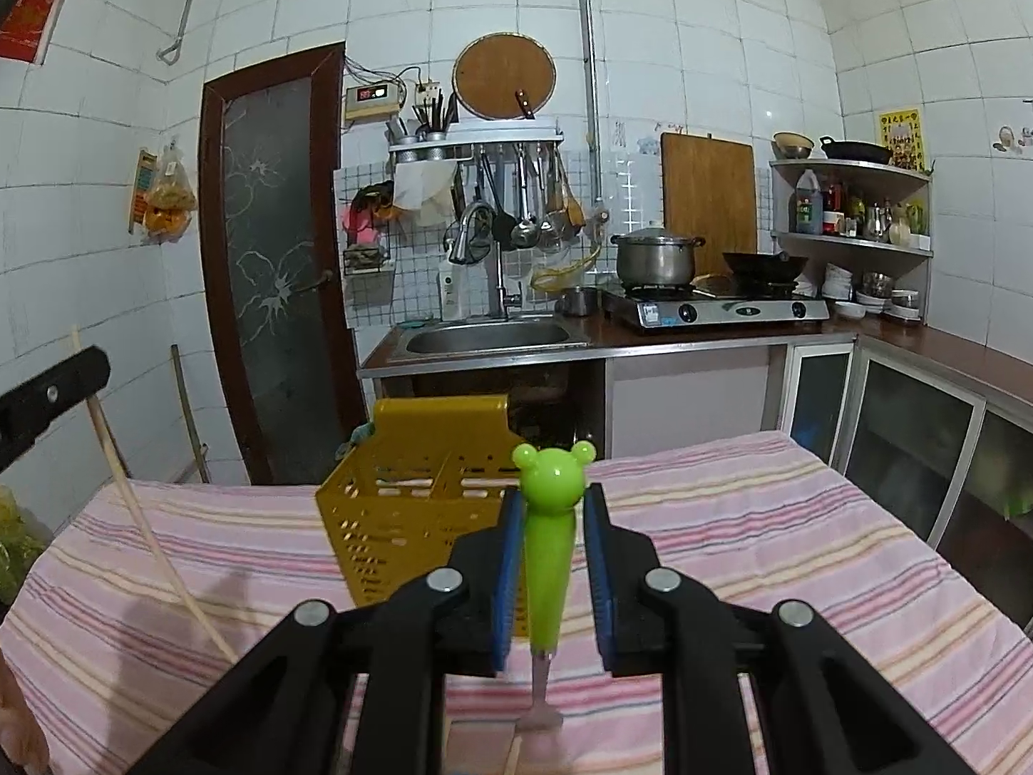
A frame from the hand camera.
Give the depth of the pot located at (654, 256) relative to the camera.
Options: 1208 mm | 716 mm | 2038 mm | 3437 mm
1208 mm
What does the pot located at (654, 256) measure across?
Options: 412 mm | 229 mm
229 mm
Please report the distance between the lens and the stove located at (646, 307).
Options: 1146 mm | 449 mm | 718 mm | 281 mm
1146 mm
